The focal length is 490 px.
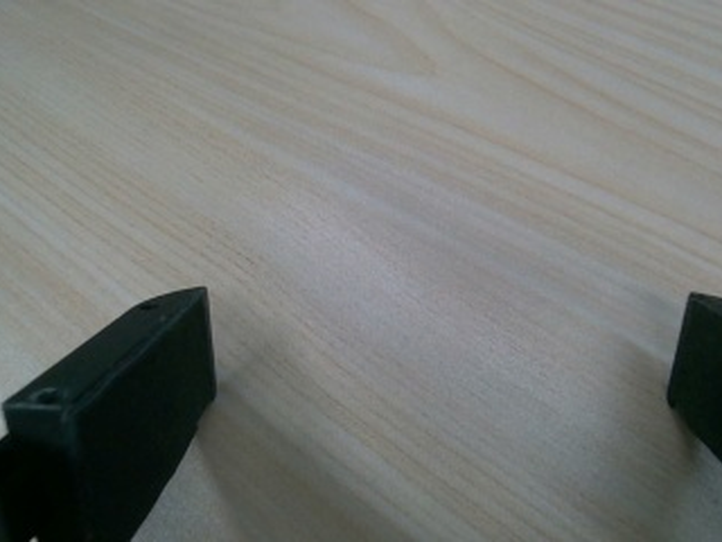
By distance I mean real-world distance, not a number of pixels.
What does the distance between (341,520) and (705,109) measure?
5.44 inches

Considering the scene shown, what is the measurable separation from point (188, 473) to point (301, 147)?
8.0cm

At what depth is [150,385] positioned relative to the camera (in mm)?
67

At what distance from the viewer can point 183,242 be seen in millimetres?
117

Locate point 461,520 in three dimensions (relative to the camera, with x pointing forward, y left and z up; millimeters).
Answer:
(86, -18, -45)

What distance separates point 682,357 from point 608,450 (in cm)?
2.4

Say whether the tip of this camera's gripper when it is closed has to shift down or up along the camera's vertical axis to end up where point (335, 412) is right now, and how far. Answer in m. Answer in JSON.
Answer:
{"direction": "down", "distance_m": 0.021}

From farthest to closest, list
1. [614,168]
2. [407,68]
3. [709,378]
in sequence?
[407,68] → [614,168] → [709,378]

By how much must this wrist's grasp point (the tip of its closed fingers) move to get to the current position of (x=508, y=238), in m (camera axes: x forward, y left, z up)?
(0.001, -0.019, 0.014)

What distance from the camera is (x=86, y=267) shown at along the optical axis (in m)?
0.116

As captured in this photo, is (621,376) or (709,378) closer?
(709,378)

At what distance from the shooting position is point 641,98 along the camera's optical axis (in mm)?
131

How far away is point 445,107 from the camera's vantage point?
0.436 feet

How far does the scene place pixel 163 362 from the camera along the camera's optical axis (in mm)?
69

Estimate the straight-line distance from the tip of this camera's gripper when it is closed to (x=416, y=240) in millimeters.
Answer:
14

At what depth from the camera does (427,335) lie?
10.3 centimetres

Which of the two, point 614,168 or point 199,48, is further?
point 199,48

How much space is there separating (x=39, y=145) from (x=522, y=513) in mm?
145

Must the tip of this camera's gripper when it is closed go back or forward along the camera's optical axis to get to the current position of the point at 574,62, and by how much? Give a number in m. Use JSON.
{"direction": "forward", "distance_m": 0.028}

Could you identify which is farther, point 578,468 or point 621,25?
point 621,25

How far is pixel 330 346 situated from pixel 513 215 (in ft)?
0.175

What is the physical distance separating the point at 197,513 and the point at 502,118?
4.55 inches

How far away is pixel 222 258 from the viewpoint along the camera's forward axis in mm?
115

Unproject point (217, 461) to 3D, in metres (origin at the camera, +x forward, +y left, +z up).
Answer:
(0.094, 0.027, -0.036)

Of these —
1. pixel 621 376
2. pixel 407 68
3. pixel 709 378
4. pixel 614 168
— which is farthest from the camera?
pixel 407 68

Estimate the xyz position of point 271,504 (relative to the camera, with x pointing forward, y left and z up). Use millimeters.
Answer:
(90, 16, -42)

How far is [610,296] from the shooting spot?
104 millimetres
